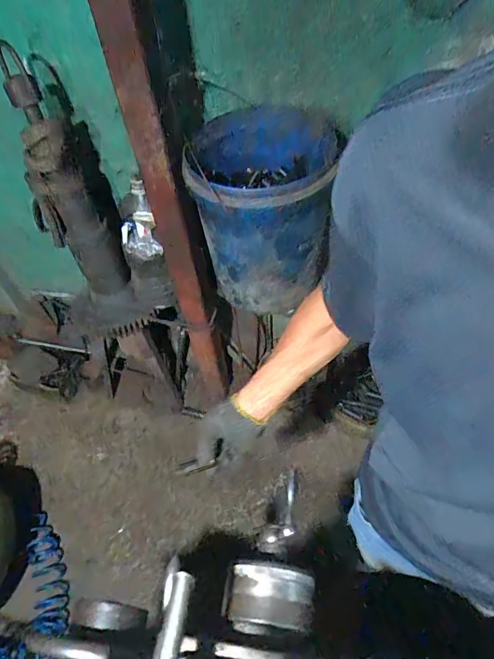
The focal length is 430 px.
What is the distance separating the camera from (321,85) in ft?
3.089

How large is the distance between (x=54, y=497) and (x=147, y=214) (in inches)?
37.47

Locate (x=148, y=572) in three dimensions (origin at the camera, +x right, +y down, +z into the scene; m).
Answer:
(-0.292, 0.721, 1.276)

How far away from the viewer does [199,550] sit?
131.4 centimetres

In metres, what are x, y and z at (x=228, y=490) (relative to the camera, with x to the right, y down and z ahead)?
(-0.060, 0.519, 1.388)

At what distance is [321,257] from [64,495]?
3.626ft

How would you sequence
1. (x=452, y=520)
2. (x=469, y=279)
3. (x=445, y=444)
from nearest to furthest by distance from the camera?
1. (x=469, y=279)
2. (x=445, y=444)
3. (x=452, y=520)

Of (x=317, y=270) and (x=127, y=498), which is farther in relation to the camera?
(x=127, y=498)

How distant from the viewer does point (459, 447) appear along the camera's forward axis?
0.339 metres

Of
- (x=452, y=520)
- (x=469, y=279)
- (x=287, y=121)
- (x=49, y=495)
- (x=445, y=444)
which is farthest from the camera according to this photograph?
(x=49, y=495)

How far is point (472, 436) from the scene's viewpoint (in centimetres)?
31.8

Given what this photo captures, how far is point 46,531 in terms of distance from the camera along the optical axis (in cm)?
132.2

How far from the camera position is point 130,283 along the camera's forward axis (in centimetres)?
118.4

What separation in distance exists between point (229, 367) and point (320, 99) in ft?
3.075

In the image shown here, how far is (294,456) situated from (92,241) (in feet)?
2.987

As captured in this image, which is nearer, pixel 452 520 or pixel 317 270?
pixel 452 520

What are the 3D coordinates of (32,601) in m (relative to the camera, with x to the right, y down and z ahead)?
(-0.605, 0.765, 1.211)

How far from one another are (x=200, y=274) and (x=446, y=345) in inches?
38.67

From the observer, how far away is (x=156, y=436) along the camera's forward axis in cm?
147.0

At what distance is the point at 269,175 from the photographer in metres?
1.026

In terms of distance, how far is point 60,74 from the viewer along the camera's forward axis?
34.22 inches

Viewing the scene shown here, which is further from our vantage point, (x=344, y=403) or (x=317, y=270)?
(x=344, y=403)

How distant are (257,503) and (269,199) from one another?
96.2 centimetres
